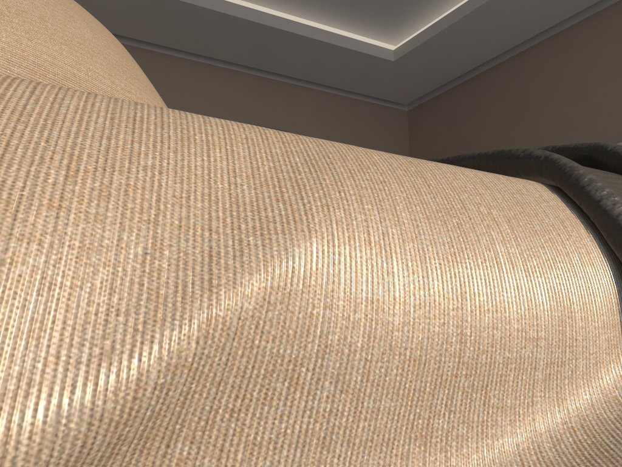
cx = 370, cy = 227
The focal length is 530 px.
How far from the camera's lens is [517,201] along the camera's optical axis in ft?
1.27

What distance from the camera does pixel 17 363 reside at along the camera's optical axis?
176mm

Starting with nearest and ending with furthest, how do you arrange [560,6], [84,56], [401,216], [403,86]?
1. [401,216]
2. [84,56]
3. [560,6]
4. [403,86]

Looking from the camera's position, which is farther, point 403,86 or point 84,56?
point 403,86

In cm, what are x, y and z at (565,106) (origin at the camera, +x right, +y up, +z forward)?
(127, 79, 347)

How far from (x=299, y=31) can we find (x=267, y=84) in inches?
25.4

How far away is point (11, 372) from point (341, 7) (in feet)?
12.2

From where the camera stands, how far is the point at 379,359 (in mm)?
259

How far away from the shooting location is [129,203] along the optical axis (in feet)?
0.74

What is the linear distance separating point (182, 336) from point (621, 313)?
30 cm

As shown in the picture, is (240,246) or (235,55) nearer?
(240,246)

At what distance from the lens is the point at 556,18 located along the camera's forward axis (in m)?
3.44

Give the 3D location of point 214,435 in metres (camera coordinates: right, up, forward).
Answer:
(-0.06, -0.09, 0.22)

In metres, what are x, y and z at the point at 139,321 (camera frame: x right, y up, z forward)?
(-0.09, -0.03, 0.20)

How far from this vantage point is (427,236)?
0.31 m

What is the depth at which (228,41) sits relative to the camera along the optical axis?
11.9 feet

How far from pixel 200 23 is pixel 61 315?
362cm

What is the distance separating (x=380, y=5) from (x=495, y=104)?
3.58ft

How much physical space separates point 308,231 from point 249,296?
5 cm

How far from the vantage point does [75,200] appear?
0.21m

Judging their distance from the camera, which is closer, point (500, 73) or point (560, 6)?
point (560, 6)

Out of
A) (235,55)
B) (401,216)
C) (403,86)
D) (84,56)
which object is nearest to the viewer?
(401,216)

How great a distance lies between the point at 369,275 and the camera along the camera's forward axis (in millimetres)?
267
